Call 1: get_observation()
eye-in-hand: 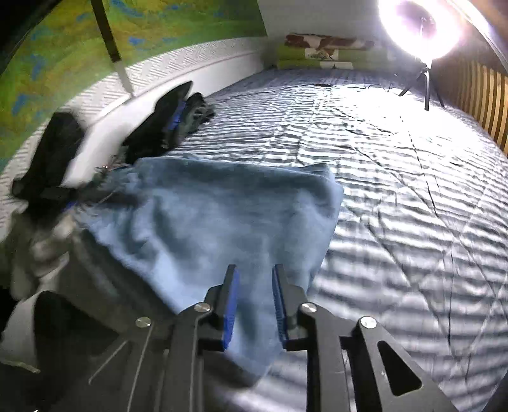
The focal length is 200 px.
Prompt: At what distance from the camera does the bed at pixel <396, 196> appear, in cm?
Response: 21.1

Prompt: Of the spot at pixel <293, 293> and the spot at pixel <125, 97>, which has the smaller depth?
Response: spot at pixel <293, 293>

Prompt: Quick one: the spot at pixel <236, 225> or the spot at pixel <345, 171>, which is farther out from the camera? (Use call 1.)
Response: spot at pixel <345, 171>

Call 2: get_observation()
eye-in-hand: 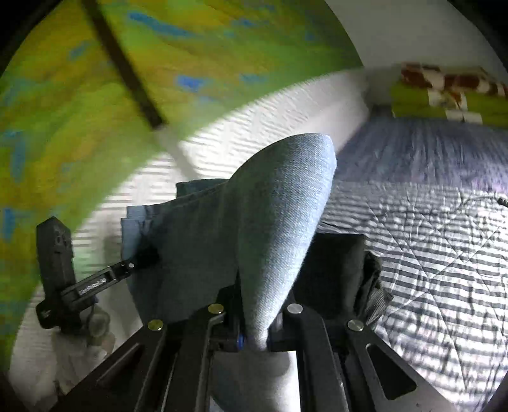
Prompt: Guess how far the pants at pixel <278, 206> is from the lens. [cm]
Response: 7.6

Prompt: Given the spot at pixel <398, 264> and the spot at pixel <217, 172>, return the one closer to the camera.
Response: spot at pixel <398, 264>

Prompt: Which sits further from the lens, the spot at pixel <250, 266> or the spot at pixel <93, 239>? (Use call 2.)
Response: spot at pixel <93, 239>

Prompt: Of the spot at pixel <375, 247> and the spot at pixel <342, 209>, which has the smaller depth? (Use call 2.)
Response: spot at pixel <375, 247>

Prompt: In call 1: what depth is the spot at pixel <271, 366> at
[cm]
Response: 13.4

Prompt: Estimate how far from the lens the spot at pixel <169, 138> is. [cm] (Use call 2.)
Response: 37.3

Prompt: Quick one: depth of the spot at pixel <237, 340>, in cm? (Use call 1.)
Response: 15.0

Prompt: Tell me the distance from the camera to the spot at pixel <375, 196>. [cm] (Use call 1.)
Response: 22.3

